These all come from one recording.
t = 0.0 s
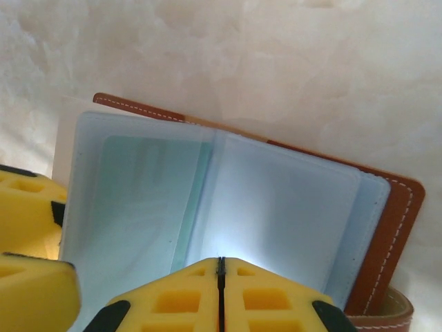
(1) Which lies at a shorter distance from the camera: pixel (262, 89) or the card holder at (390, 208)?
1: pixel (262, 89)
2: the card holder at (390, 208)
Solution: 2
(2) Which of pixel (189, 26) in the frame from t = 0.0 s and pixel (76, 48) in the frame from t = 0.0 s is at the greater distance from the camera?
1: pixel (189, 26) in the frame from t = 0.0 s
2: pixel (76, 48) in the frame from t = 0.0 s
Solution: 2
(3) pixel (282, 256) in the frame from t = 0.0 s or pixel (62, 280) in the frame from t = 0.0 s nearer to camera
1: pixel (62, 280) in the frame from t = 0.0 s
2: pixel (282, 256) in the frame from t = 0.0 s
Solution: 1
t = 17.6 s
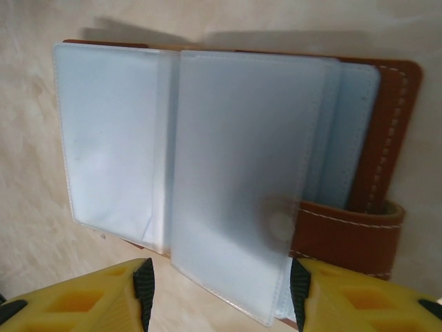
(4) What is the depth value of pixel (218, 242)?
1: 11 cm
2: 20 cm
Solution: 1
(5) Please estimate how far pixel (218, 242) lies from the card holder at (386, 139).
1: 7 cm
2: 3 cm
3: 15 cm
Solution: 1
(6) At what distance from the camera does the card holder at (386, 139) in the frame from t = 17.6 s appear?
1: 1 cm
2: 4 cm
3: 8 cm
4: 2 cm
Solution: 3
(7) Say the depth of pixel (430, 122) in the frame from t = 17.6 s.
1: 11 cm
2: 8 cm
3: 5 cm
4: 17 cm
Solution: 2
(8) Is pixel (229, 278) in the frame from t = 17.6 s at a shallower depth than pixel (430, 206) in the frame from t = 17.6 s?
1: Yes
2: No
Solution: 2
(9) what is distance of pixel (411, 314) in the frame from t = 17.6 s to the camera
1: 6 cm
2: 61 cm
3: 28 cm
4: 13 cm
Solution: 1
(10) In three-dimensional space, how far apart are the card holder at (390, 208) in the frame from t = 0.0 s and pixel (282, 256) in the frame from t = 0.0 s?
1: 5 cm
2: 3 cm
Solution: 1
